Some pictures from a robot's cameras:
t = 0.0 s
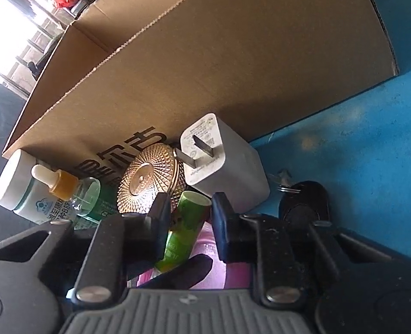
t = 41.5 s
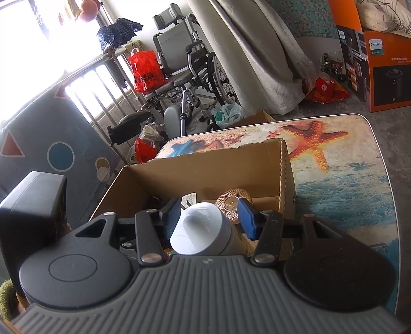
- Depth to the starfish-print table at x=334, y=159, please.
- Approx. 29.4 cm.
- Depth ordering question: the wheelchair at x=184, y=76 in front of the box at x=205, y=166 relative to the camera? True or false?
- False.
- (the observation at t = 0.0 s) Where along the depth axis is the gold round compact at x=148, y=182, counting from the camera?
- Approx. 20.8 cm.
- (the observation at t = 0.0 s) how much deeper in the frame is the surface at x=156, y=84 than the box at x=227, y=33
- Approx. 3.2 cm.
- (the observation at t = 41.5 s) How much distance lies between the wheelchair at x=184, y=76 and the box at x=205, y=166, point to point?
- Approx. 108.0 cm.
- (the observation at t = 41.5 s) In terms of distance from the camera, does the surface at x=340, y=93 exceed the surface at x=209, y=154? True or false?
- True.
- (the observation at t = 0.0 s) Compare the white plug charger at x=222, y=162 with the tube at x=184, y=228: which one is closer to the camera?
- The tube.
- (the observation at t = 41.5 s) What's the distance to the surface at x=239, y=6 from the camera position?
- Approx. 82.0 cm.
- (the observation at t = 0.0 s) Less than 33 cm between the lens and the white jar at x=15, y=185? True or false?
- True.
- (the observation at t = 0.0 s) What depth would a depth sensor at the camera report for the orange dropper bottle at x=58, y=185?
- Approx. 22.1 cm.
